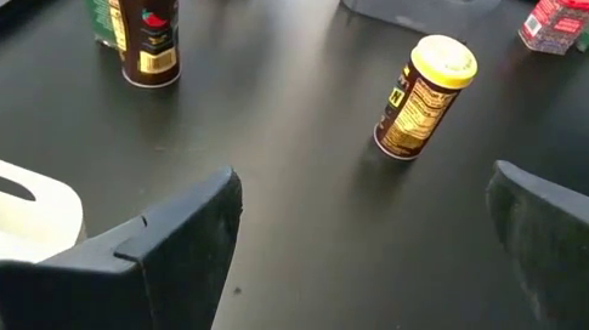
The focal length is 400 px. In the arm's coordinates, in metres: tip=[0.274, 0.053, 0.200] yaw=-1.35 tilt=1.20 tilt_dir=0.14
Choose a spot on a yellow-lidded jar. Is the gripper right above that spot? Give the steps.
Yellow-lidded jar: pixel (441, 68)
Going straight down, the gripper lands: below the image
Gap right in the image ≈ 0.097 m
Gap up in the image ≈ 0.190 m
Image right, in the arm's axes = (cos(yaw), sin(yaw)) = (cos(-1.35), sin(-1.35)) = (0.219, -0.976)
Image up, in the arm's axes = (-sin(yaw), cos(yaw)) = (0.976, 0.219)
Move = gap right · image right + gap up · image up = 0.097 · (0.219, -0.976) + 0.190 · (0.976, 0.219) = (0.207, -0.053) m
Target = tip + move = (0.274, 0.053) + (0.207, -0.053) = (0.481, 0.000) m
Length of the move = √(0.207² + (-0.053)²) = 0.214 m
Lined up (within 0.02 m)? 0.214 ≥ 0.02, so no
